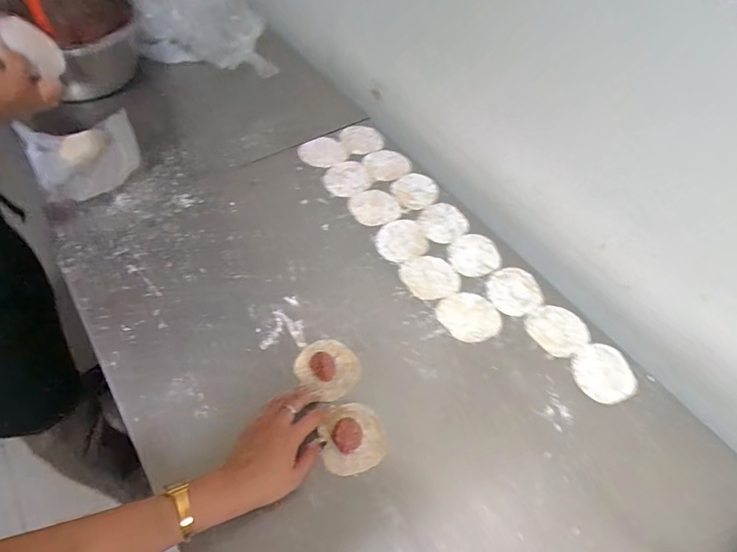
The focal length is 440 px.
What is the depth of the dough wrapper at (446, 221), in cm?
74.8
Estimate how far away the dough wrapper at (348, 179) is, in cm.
79.3
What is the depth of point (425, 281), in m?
0.68
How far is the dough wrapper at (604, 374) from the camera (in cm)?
60.5
